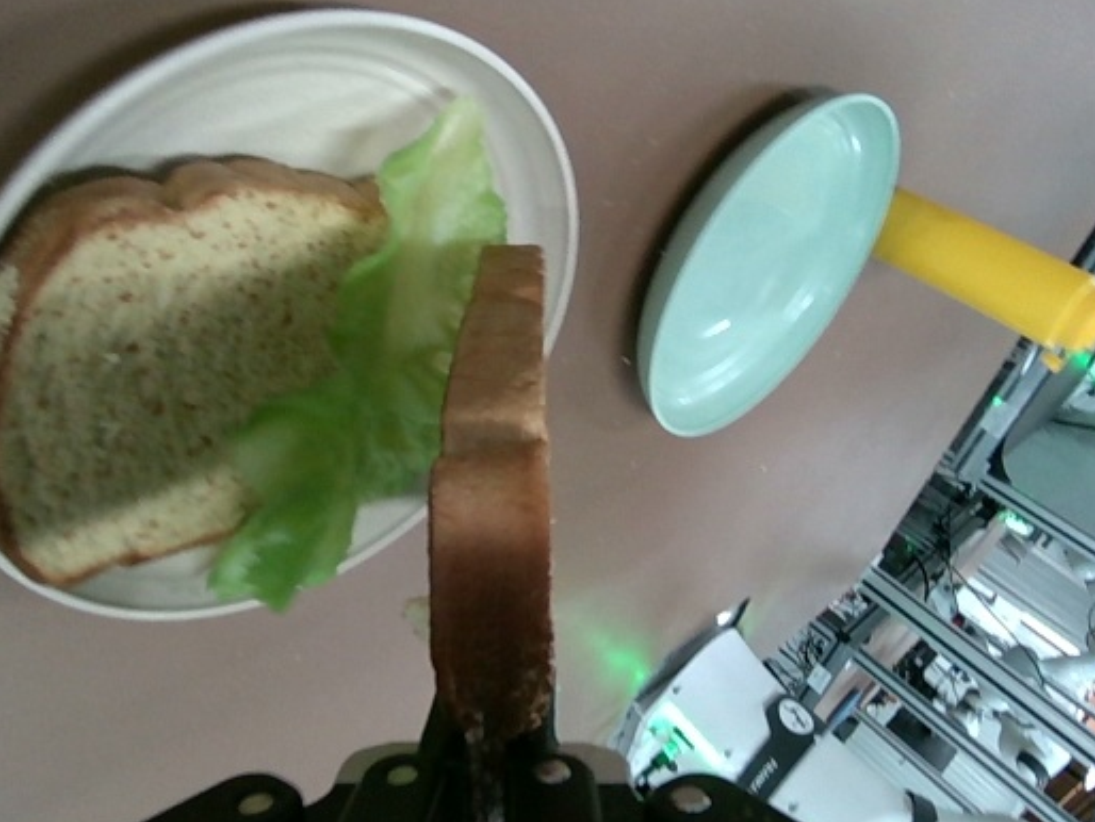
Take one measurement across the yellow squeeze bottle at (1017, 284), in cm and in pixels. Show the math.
Real size ≈ 4.4 cm
Opposite edges: (997, 319), (1038, 252)
Size in pixels = sqrt((1038 - 997)^2 + (319 - 252)^2) = 79 px
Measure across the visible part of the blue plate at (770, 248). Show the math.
Real size ≈ 19.2 cm
Opposite edges: (656, 419), (871, 96)
Size in pixels = sqrt((871 - 656)^2 + (419 - 96)^2) = 388 px
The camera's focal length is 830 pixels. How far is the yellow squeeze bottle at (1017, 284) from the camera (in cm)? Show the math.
Distance from the camera = focal length * real size / size in pixels = 830 * 4.4 / 79 = 46.2 cm
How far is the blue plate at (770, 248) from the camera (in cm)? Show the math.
Distance from the camera = focal length * real size / size in pixels = 830 * 19.2 / 388 = 41.1 cm
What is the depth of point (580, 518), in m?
0.498
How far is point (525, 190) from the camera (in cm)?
28.3
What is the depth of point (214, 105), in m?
0.194
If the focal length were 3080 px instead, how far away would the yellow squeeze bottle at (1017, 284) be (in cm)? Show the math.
Distance from the camera = focal length * real size / size in pixels = 3080 * 4.4 / 79 = 171.5 cm
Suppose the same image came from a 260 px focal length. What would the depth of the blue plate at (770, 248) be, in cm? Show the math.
Distance from the camera = focal length * real size / size in pixels = 260 * 19.2 / 388 = 12.9 cm
